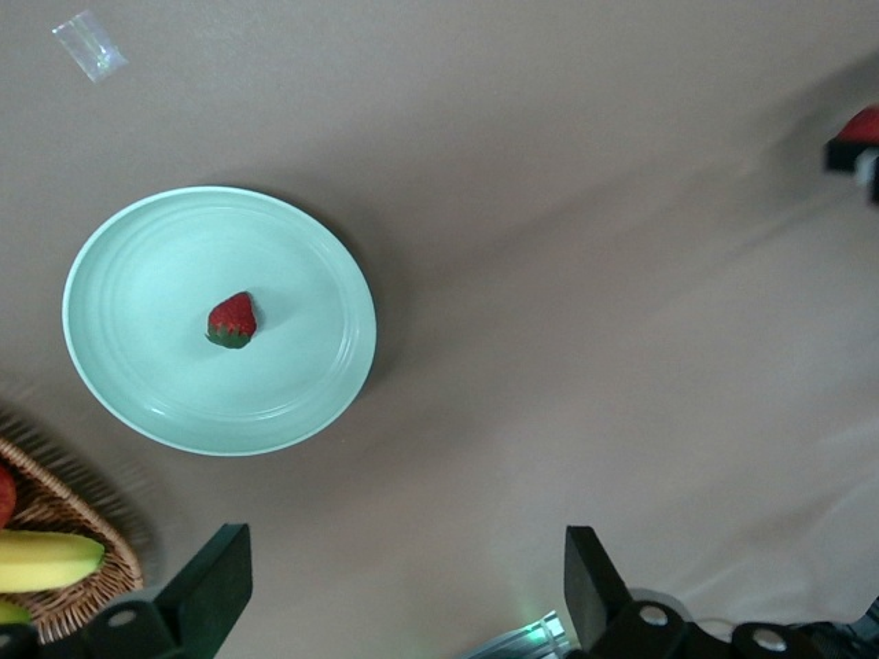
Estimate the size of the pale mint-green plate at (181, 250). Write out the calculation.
Real span ≈ 19.8 cm
Edge pixels: (63, 321), (375, 321)
Span in pixels = 375 - 63 = 312 px
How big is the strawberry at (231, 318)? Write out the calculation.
Real span ≈ 3.5 cm
Edge pixels: (231, 297), (231, 348)
Span in pixels = 348 - 297 = 51 px
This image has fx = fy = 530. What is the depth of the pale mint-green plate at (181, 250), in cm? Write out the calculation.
Depth = focal length · real span / span in pixels = 530 · 19.8 / 312 = 33.6 cm
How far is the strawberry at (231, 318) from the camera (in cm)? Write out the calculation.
Depth = focal length · real span / span in pixels = 530 · 3.5 / 51 = 36.4 cm
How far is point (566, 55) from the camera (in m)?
0.359
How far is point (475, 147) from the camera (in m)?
0.371
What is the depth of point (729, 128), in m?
0.406
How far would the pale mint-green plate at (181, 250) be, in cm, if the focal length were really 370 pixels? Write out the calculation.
Depth = focal length · real span / span in pixels = 370 · 19.8 / 312 = 23.5 cm
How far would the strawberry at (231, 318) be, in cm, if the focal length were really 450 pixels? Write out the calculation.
Depth = focal length · real span / span in pixels = 450 · 3.5 / 51 = 30.9 cm
